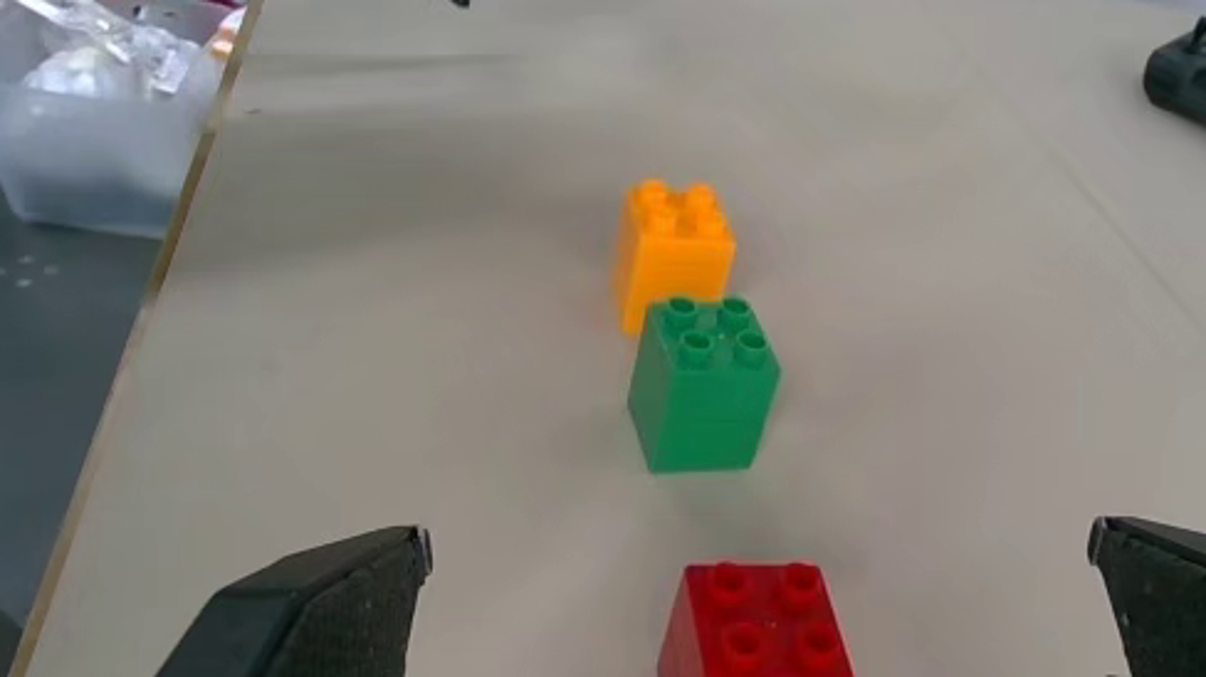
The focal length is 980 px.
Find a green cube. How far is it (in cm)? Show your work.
Pixel: (705, 376)
Opposite edges: (704, 305), (704, 470)
Size in the image = 470 - 305 = 165 px
Actual size ~ 4.8 cm
Distance from the camera = focal length * actual size / size in the image = 980 * 4.8 / 165 = 28.5 cm
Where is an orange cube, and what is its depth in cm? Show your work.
Pixel: (678, 248)
Opposite edges: (619, 256), (732, 256)
Size in the image = 732 - 619 = 113 px
Actual size ~ 3.7 cm
Distance from the camera = focal length * actual size / size in the image = 980 * 3.7 / 113 = 32.1 cm
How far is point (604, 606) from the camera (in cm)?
24.5
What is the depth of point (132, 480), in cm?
24.0
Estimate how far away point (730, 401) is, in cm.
27.2
